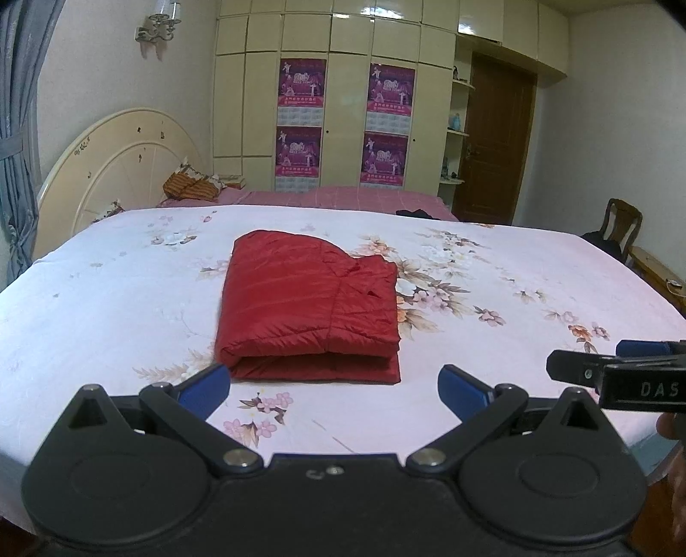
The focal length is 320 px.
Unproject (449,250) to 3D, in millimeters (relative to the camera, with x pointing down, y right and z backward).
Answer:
(-106, 278, -766)

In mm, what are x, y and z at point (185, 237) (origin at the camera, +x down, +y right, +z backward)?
(-135, -376, -712)

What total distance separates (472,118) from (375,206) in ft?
6.176

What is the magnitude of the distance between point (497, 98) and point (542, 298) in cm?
315.5

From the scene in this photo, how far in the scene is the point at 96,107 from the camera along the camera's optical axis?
39.54 inches

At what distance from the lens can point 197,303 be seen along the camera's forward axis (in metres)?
0.483

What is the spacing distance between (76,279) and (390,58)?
109.02 inches

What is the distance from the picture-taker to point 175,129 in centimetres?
178.5

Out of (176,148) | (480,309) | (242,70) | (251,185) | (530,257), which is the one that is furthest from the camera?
(251,185)

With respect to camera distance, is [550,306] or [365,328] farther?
[550,306]

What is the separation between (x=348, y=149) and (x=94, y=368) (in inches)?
106.73

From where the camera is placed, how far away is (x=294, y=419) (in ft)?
1.038

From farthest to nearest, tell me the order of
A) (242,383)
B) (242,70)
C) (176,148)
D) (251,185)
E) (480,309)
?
(251,185) > (242,70) > (176,148) > (480,309) > (242,383)

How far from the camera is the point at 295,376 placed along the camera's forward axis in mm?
358

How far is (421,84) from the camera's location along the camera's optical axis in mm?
2295

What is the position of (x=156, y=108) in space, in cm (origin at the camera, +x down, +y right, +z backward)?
(-116.0, -114.5, -152.9)

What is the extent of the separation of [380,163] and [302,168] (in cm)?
70.1

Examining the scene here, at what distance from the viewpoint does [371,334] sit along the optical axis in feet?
1.153

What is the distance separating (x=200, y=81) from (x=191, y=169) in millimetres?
822

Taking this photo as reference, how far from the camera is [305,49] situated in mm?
2137

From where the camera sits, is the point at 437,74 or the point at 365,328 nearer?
the point at 365,328

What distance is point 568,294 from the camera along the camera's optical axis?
609mm
